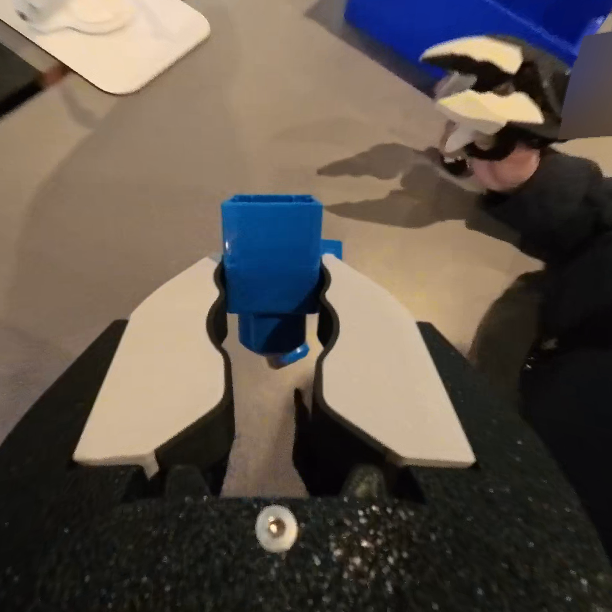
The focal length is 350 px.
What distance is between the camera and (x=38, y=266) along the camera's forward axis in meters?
0.28

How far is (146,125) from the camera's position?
34.7cm

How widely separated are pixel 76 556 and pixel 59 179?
36.9cm

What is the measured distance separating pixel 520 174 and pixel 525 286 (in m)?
0.12

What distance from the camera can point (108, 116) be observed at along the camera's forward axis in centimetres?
33.9

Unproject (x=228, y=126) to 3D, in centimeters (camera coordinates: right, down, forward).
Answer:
(-8.7, -20.1, 37.0)

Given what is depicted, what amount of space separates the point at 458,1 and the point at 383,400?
484mm

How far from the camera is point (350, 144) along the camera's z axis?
1.314ft

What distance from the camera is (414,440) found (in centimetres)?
7.0

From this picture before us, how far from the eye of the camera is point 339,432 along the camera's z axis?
2.85 inches

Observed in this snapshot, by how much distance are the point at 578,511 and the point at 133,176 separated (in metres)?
0.38

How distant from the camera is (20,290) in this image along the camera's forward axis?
275mm

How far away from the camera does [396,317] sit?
9.9 centimetres

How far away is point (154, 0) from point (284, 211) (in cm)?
48.4

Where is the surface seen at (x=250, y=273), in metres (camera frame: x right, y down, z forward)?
(-0.019, -0.011, 0.115)

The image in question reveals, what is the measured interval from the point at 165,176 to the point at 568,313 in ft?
1.30

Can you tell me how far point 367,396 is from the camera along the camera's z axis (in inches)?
3.03

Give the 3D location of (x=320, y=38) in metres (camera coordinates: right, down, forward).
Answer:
(0.016, -0.351, 0.441)
